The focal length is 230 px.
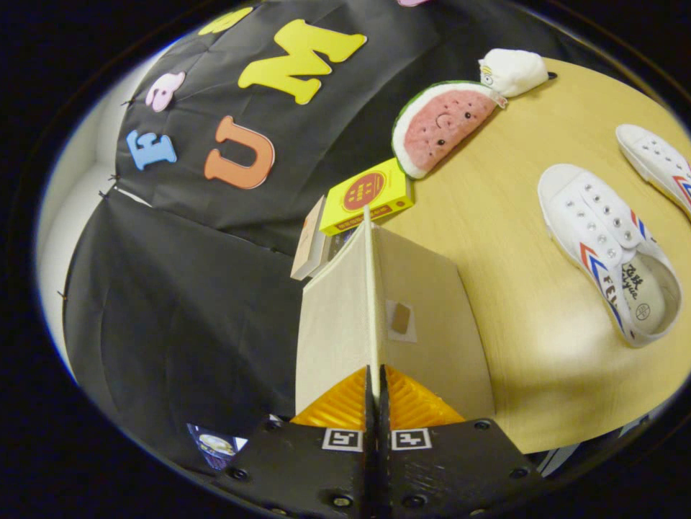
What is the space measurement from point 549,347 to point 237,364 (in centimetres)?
110.3

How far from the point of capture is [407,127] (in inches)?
15.59

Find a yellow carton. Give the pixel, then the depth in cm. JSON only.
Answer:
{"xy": [368, 194], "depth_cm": 54.7}

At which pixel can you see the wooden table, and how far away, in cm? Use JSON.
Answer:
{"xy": [512, 325], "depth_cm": 21.1}

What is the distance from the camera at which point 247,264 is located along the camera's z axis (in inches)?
40.97

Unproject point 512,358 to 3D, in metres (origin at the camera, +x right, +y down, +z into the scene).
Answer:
(0.188, 0.133, 0.192)

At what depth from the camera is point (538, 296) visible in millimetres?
195

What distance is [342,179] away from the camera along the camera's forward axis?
827 mm

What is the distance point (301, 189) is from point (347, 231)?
383 millimetres

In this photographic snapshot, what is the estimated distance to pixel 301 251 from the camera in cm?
73.5

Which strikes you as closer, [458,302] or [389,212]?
[458,302]

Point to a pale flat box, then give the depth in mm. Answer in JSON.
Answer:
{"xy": [310, 248], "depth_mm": 648}

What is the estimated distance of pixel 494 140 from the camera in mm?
323

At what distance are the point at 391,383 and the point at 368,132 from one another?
789 millimetres

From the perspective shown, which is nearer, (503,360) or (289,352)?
(503,360)

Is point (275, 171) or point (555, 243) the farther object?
point (275, 171)

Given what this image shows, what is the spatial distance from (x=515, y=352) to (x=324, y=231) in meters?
0.54

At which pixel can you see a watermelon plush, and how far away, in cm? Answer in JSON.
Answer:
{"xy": [442, 125], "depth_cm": 36.4}

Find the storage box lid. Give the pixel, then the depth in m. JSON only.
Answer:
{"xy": [427, 288], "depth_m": 0.229}

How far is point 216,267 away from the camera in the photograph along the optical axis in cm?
96.3

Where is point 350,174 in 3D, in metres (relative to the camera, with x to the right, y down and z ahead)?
(0.010, -0.360, 0.805)

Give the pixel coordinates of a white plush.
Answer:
(512,71)

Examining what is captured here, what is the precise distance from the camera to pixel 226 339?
2.912 ft
